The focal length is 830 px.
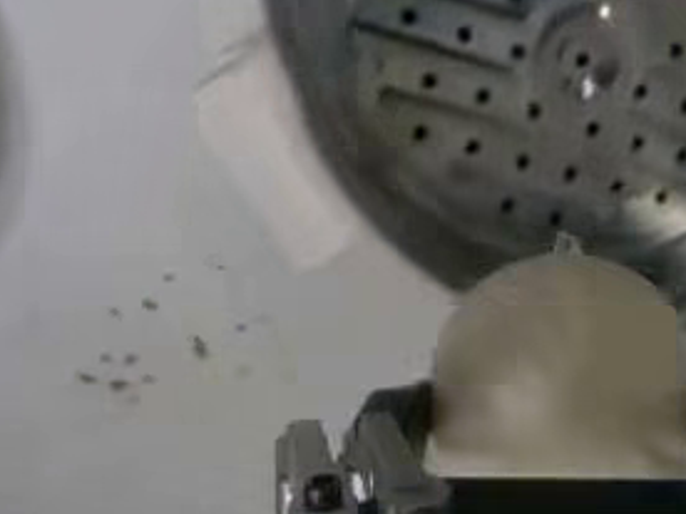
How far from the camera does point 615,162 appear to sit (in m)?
0.367

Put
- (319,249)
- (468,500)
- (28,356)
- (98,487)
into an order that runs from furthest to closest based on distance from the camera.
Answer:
1. (98,487)
2. (28,356)
3. (319,249)
4. (468,500)

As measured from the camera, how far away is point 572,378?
21.9 centimetres

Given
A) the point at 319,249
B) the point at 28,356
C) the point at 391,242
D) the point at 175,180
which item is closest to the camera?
the point at 391,242

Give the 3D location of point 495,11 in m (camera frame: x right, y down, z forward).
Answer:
(0.064, -0.104, 0.338)

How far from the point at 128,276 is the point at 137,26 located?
152mm

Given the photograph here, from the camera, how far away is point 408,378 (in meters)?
0.583

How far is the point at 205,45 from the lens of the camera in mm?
486

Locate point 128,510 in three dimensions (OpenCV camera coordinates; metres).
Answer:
(-0.140, 0.170, 0.609)

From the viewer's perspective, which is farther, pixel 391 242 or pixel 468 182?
pixel 468 182

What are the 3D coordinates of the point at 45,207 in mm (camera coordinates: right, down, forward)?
(-166, -30, 520)

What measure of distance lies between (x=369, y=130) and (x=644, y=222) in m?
0.140

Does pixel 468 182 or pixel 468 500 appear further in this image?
pixel 468 182

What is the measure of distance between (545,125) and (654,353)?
0.534 feet

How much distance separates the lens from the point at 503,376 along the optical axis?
0.224 meters

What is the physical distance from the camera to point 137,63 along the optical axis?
0.488 metres

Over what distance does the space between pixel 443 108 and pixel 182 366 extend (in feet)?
0.948

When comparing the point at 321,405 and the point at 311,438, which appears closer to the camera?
the point at 311,438

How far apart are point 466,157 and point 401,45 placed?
0.057 m

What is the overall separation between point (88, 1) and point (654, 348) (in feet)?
1.224

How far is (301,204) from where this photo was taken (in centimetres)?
31.9

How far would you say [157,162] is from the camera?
51.2cm

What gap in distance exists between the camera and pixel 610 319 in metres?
0.223
